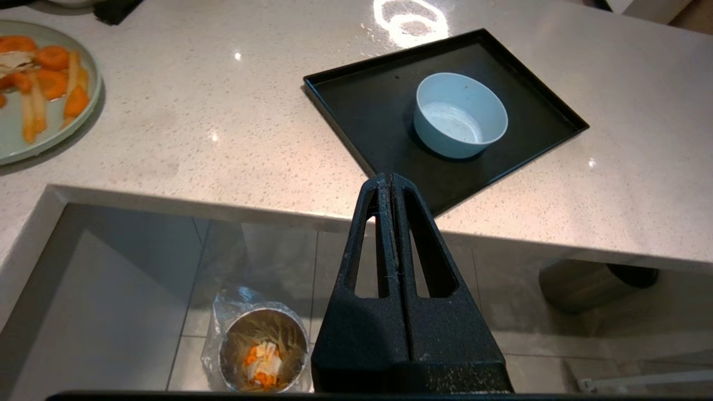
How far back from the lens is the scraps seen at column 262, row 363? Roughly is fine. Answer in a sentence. It's 0.98 m away.
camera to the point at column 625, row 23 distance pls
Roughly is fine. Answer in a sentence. It's about 0.78 m away.
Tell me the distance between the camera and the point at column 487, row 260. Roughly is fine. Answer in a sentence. The point at column 487, row 260 sits about 1.36 m away.
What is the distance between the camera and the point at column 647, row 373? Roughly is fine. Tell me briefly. Approximately 1.18 m.
